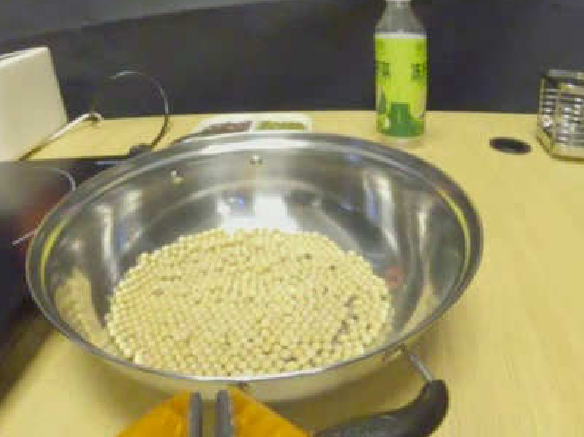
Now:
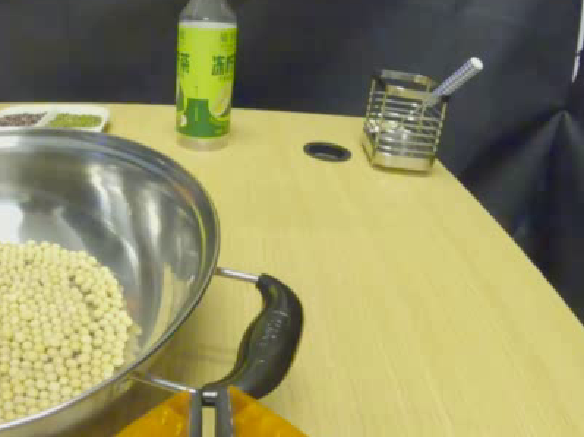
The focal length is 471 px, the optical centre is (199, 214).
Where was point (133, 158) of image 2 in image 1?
[380, 156]
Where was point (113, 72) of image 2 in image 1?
[289, 82]
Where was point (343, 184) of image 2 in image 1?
[529, 174]
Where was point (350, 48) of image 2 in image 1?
[505, 49]
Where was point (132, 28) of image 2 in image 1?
[309, 40]
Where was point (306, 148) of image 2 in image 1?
[491, 143]
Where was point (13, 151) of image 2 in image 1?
[277, 151]
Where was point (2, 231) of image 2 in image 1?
[266, 222]
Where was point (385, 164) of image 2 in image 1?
[563, 154]
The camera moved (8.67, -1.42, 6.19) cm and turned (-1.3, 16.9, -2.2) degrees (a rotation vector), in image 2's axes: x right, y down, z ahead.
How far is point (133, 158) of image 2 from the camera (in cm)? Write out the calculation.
Match in image 1: (380, 156)
Lens distortion: too large to triangulate
Depth by eye ≈ 30.8 cm
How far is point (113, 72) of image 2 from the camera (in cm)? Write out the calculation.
Match in image 1: (289, 82)
Lens distortion: too large to triangulate
Depth by eye ≈ 74.0 cm
